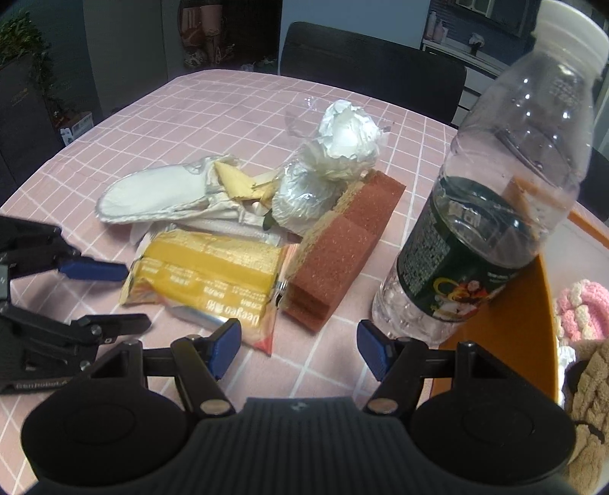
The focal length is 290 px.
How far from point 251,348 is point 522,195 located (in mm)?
178

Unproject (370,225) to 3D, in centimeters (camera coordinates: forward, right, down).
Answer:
(16.9, 4.2, -2.0)

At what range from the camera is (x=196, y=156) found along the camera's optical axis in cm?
31.3

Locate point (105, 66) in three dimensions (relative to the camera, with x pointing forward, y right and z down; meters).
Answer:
(1.350, -1.449, -1.414)

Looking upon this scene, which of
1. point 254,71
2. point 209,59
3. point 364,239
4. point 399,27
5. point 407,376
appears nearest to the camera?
point 407,376

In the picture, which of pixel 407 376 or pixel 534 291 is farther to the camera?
pixel 534 291

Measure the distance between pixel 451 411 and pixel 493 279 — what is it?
0.080m

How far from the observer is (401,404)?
6.3 centimetres

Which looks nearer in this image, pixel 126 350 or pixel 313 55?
pixel 126 350

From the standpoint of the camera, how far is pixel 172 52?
188.0 centimetres

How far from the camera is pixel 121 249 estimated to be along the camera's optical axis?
0.733 ft

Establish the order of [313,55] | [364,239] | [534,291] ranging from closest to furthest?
[534,291] → [364,239] → [313,55]

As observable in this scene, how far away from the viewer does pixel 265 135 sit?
1.149 feet

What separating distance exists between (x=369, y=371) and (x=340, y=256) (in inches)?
3.46

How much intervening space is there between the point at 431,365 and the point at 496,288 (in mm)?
64

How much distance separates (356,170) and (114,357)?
0.170 metres

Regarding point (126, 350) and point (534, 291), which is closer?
point (126, 350)

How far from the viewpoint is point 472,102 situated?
1346 millimetres

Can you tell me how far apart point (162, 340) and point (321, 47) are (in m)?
0.617

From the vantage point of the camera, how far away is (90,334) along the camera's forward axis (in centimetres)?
12.1

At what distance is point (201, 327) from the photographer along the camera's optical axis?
189mm

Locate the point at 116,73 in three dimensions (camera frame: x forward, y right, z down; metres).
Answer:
(1.480, -1.420, -1.411)

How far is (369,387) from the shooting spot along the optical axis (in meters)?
0.175
